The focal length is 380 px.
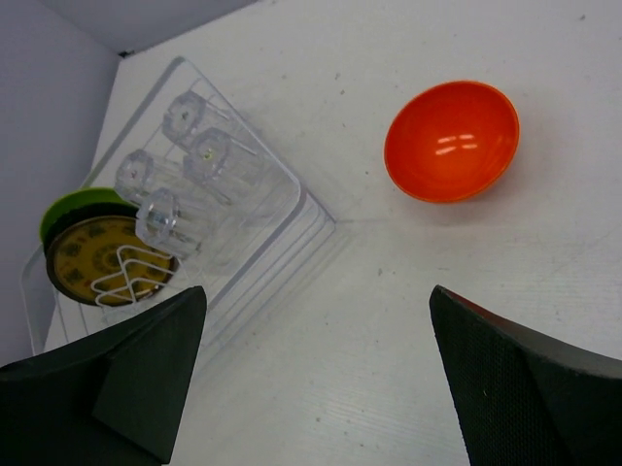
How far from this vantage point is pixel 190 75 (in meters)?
0.66

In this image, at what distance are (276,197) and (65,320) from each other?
48.8 cm

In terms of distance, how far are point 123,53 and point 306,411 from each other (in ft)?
2.78

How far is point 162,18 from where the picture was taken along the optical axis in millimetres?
719

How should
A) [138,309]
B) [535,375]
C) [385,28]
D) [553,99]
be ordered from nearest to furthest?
[535,375] < [553,99] < [385,28] < [138,309]

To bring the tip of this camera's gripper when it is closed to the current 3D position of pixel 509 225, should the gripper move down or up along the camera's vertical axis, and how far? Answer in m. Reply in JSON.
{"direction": "up", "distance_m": 0.030}

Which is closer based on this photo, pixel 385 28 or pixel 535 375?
pixel 535 375

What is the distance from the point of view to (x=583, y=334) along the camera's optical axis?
0.946 feet

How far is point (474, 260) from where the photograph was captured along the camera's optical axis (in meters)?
0.34

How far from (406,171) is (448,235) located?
0.07 m

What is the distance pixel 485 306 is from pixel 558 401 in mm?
275

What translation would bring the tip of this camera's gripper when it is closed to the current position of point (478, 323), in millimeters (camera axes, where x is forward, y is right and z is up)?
(-40, 47, -6)

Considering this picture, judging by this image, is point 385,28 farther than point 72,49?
No

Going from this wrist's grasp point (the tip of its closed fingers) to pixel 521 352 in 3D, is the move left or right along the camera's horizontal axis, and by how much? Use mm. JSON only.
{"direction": "right", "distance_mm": 48}

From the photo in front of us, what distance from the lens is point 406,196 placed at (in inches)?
15.44

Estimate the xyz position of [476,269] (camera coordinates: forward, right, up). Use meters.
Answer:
(0.340, 0.141, -0.027)

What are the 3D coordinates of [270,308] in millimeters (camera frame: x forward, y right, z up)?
(447, -56, -81)

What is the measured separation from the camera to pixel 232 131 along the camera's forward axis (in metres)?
0.43

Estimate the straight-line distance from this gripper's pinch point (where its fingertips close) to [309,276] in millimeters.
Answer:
282

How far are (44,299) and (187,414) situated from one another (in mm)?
443

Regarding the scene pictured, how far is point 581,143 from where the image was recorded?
1.050 ft

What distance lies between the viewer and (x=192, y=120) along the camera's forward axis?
1.428 feet

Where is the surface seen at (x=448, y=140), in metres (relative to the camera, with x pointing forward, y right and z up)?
(0.356, 0.121, 0.093)

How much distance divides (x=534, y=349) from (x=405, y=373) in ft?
0.93

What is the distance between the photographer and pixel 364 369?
0.37 metres

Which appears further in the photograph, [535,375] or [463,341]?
[463,341]

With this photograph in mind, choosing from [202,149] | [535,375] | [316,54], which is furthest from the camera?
[316,54]
